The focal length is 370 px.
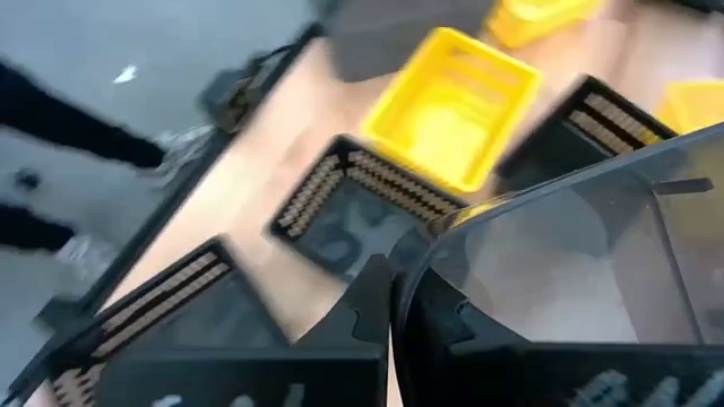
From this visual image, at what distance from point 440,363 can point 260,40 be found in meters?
1.549

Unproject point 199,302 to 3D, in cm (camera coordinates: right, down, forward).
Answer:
(-14.1, 8.6, 32.4)

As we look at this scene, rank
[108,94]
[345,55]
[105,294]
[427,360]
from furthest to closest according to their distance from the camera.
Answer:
[108,94] > [345,55] > [105,294] > [427,360]

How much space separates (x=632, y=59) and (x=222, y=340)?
1.800ft

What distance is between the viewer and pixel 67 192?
110.6 cm

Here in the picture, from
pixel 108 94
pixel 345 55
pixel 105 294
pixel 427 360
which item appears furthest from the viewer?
pixel 108 94

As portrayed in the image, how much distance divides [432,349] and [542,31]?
47.2 cm

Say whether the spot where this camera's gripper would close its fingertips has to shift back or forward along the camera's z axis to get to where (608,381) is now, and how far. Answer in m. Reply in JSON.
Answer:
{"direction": "back", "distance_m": 0.074}

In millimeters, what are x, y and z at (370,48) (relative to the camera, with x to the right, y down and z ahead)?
(11, -161, 374)

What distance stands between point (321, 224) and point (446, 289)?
27.8 centimetres

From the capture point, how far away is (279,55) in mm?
422

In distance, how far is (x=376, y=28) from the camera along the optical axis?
0.354 metres

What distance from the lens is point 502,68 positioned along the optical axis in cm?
36.7

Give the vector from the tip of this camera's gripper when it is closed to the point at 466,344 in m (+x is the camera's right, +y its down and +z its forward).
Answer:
(0.007, 0.004, -0.051)

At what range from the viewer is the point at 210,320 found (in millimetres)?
319

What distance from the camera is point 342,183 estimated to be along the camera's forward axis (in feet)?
1.206

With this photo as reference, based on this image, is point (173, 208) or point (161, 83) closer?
point (173, 208)

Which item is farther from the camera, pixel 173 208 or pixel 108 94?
pixel 108 94

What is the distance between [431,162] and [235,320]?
9.45 inches

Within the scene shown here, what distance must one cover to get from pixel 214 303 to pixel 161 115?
3.855ft

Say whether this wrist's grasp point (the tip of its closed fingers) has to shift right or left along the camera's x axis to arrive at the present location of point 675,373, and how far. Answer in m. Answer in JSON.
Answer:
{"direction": "right", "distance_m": 0.020}

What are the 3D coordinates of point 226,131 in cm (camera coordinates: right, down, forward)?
(-13.5, -7.6, 37.4)

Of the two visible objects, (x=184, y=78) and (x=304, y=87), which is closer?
(x=304, y=87)

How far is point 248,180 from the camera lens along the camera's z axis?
1.206 ft

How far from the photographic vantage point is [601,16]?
0.462 m

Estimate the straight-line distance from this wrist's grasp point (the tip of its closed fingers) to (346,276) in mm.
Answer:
227

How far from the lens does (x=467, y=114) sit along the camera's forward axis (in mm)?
399
